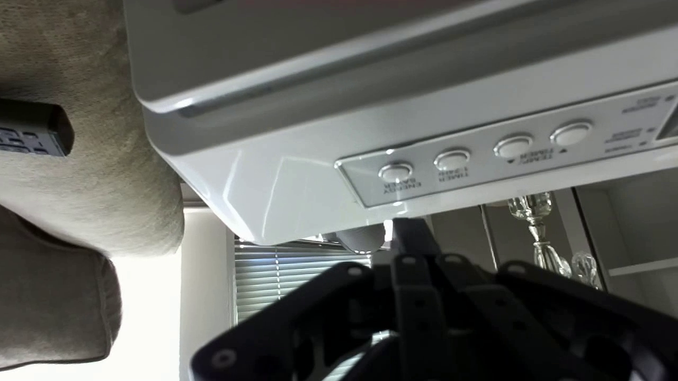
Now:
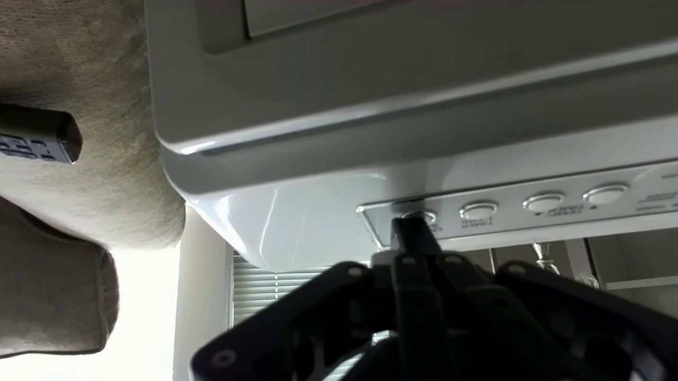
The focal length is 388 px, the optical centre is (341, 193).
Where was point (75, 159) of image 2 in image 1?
[67, 152]
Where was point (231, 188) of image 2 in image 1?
[212, 146]
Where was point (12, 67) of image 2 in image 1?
[2, 60]
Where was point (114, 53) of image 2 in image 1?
[101, 46]
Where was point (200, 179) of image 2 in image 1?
[181, 140]
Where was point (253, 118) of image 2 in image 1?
[227, 70]
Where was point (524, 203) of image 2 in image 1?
[495, 148]
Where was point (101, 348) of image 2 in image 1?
[106, 355]
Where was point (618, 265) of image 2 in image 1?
[619, 252]
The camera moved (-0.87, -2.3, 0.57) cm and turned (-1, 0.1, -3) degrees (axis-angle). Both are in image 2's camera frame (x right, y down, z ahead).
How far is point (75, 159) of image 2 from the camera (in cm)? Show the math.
Same point in image 1: (67, 152)
Lens distortion: small
Corrected for the turn = (67, 152) rotated by (1, -0.1, 3) degrees = (68, 131)
Disparity in y = 131 - 159 = -28 px
Pixels from centre = 131 - 193 = -62 px
Depth = (focal length · move down - pixels from centre · move ahead) / disparity = (388 · (-2.3) - (-62) · 0.57) / (-28) = (-892.4 - (-35.34)) / (-28) = -857.06 / (-28) = 30.6 cm
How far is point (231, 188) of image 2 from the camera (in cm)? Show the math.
Same point in image 1: (212, 146)
Lens distortion: small
Corrected for the turn = (212, 146) rotated by (1, -0.1, 3) degrees = (214, 132)
Disparity in y = 132 - 188 = -56 px
Pixels from centre = 132 - 193 = -61 px
Depth = (focal length · move down - pixels from centre · move ahead) / disparity = (388 · (-2.3) - (-61) · 0.57) / (-56) = (-892.4 - (-34.77)) / (-56) = -857.63 / (-56) = 15.3 cm
